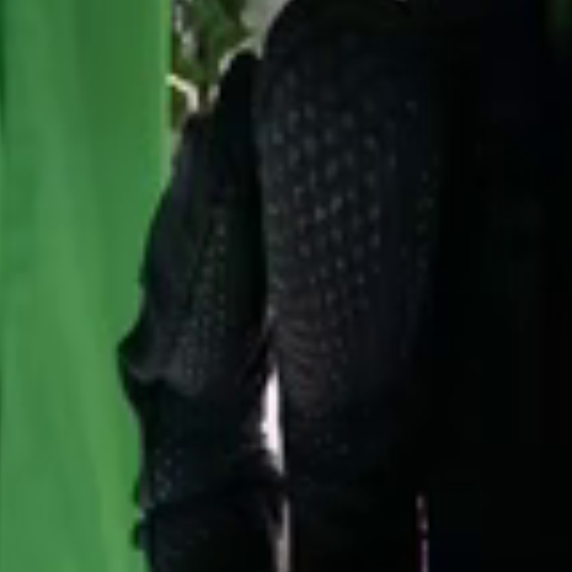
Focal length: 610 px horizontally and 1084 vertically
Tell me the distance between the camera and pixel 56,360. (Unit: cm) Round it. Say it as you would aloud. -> one hundred thirty-two centimetres
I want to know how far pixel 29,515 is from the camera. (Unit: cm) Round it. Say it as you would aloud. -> one hundred thirty-seven centimetres
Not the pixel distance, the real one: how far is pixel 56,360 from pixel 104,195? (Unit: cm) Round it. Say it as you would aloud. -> twenty-one centimetres
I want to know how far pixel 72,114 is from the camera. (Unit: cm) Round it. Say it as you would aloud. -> one hundred twenty-three centimetres
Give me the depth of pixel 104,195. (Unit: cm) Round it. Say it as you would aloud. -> one hundred thirty centimetres
